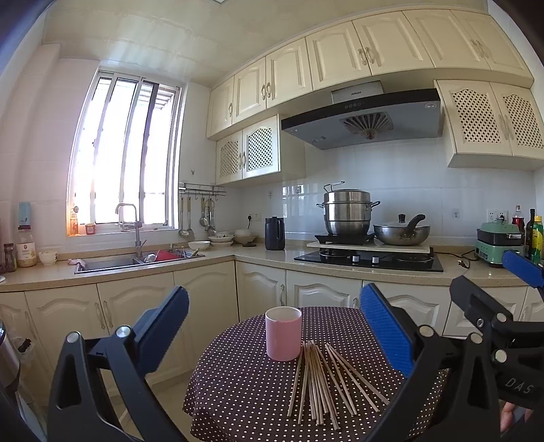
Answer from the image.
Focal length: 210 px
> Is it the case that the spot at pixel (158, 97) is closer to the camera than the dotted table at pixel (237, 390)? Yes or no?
No.
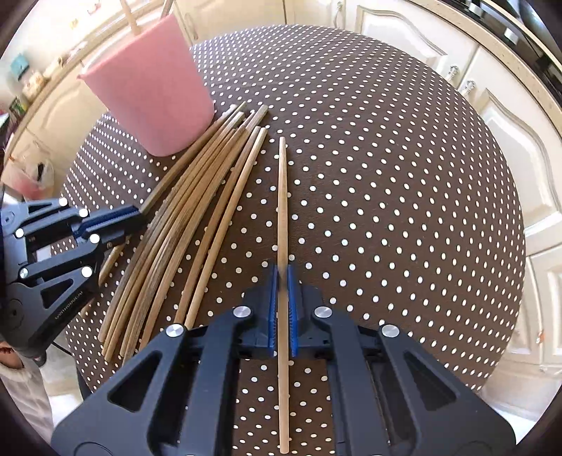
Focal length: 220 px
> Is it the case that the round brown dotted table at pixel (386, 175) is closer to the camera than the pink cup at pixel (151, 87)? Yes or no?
No.
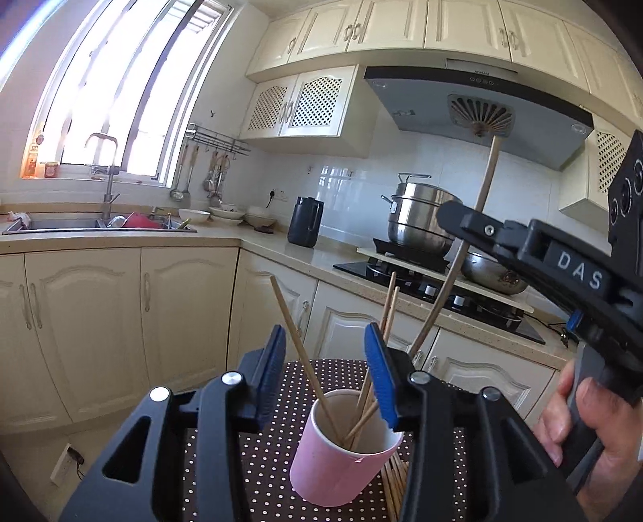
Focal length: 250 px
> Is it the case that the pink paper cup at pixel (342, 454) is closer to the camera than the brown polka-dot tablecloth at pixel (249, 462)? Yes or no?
Yes.
